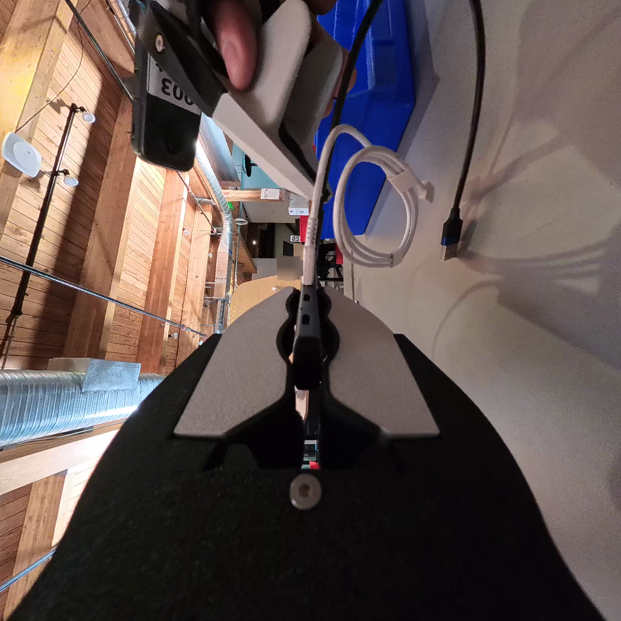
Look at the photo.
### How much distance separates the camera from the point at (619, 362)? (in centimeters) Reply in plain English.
The point at (619, 362) has a depth from the camera of 9.2 centimeters.

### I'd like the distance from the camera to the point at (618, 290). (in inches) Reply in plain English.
The point at (618, 290) has a depth from the camera of 3.6 inches.

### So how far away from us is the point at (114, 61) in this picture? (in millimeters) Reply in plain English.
In this image, the depth of the point at (114, 61) is roughly 3405 millimeters.

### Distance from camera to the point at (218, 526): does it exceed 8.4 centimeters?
nope

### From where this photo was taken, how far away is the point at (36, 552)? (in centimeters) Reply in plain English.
The point at (36, 552) has a depth from the camera of 242.4 centimeters.

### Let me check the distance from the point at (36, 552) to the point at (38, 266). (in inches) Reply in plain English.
The distance of the point at (36, 552) from the point at (38, 266) is about 106.0 inches.

